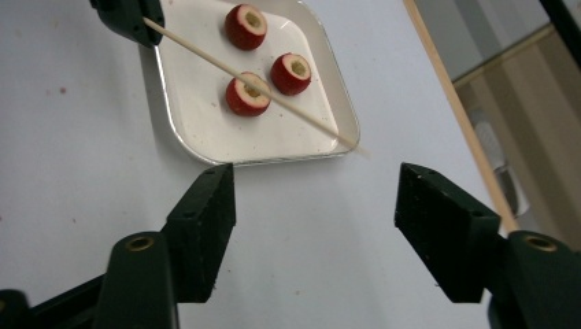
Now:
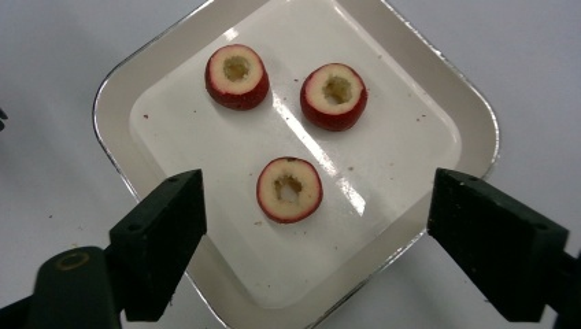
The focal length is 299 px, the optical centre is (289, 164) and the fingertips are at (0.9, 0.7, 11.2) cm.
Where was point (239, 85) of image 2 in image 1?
[250, 27]
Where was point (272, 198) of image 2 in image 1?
[242, 87]
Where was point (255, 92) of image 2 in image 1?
[255, 38]
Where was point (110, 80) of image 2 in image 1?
out of view
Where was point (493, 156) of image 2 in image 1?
[355, 141]
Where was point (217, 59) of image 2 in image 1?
[244, 8]
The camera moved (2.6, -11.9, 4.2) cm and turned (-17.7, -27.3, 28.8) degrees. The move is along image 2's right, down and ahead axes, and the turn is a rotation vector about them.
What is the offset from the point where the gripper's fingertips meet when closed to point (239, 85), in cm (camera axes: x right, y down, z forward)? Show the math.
Same point in image 1: (250, 27)
Lens distortion: small
Without the rotation = (250, 27) rotated by (17.7, 27.3, -28.8) degrees = (295, -96)
Shift in y = -96 − 85 = -181 px
Pixels from centre = -96 − 164 = -260 px
Depth = (focal length × move down − pixels from centre × move ahead) ÷ shift = (299 × (-11.9) − (-260) × 4.2) ÷ (-181) = (-3558.1 − (-1092)) ÷ (-181) = -2466.1 ÷ (-181) = 13.6 cm
Right of the camera = (x − centre x) × depth ÷ focal length = (239 − 289) × 13.6 ÷ 299 = -2.3 cm
Down from the camera = (y − centre y) × depth ÷ focal length = (85 − 164) × 13.6 ÷ 299 = -3.6 cm
Offset = (right, down, depth) − fingertips = (-2.3, -3.6, 13.6) − (0.9, 0.7, 11.2) = (-3.2, -4.3, 2.4) cm
Would closing now pinch that exact spot? no
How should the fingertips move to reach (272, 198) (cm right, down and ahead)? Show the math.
Same point in image 1: (242, 87)
Lens distortion: small
Without the rotation = (242, 87) rotated by (17.7, 27.3, -28.8) degrees = (323, -22)
Shift in y = -22 − 198 = -220 px
Pixels from centre = -22 − 164 = -186 px
Depth = (focal length × move down − pixels from centre × move ahead) ÷ shift = (299 × (-11.9) − (-186) × 4.2) ÷ (-220) = (-3558.1 − (-781.2)) ÷ (-220) = -2776.9 ÷ (-220) = 12.6 cm
Right of the camera = (x − centre x) × depth ÷ focal length = (272 − 289) × 12.6 ÷ 299 = -0.7 cm
Down from the camera = (y − centre y) × depth ÷ focal length = (198 − 164) × 12.6 ÷ 299 = 1.4 cm
Offset = (right, down, depth) − fingertips = (-0.7, 1.4, 12.6) − (0.9, 0.7, 11.2) = (-1.6, 0.7, 1.4) cm
Would closing now pinch that exact spot? maybe
